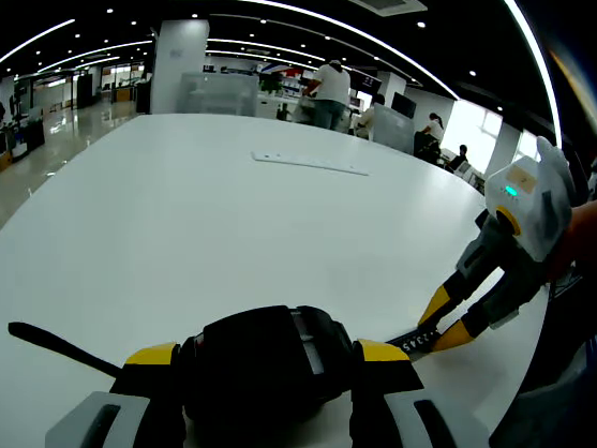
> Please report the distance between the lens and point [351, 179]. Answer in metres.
Roughly 0.486 metres from the viewpoint.
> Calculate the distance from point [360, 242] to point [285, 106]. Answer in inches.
About 144.5 inches apart.
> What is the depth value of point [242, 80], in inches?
Estimated at 45.7 inches.
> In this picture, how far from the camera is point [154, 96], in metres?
3.590 metres, roughly.
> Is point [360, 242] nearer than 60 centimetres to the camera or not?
yes
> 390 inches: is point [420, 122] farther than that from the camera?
no
